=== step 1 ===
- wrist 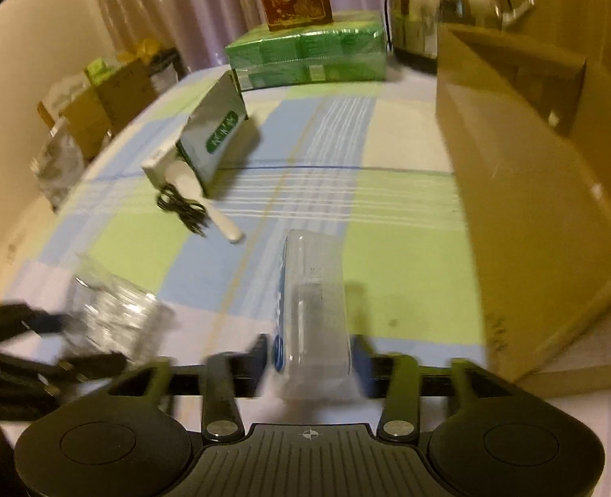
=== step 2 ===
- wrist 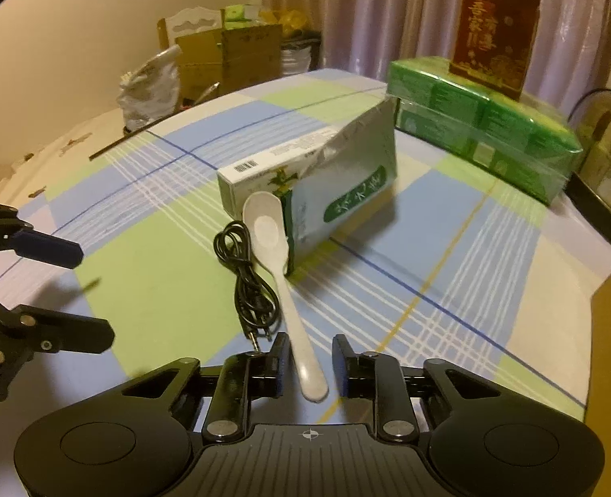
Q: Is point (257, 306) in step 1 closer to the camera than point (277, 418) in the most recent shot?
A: no
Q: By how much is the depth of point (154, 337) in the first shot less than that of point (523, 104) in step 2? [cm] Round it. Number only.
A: 8
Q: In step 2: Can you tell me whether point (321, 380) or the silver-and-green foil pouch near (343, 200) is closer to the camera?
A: point (321, 380)
